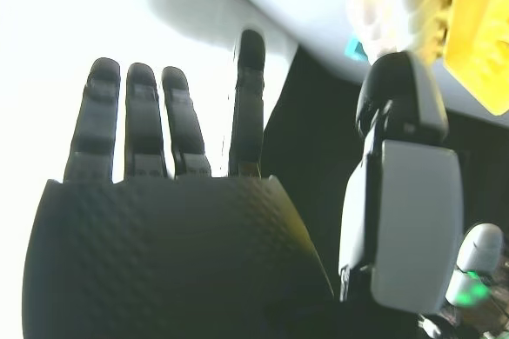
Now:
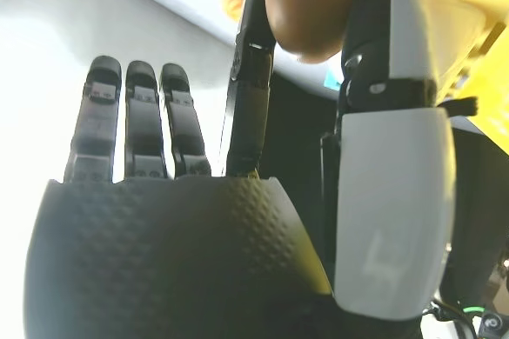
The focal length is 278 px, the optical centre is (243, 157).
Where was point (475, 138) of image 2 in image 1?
[478, 124]
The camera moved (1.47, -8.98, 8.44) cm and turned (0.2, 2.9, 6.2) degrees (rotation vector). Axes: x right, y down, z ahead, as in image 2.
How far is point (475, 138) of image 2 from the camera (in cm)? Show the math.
In image 1: (478, 124)
Lens distortion: too large to triangulate
Depth by eye ≈ 55.1 cm
